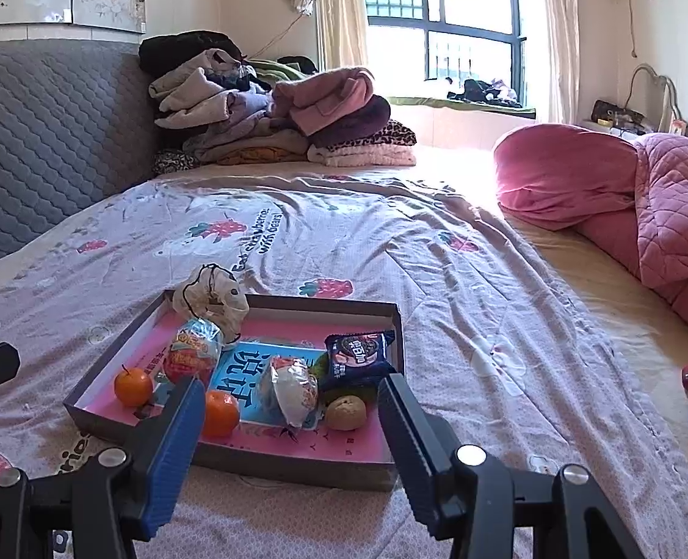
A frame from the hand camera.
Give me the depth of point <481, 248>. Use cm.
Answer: 63.3 centimeters
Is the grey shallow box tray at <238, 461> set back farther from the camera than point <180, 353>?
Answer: No
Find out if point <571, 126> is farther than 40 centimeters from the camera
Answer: Yes
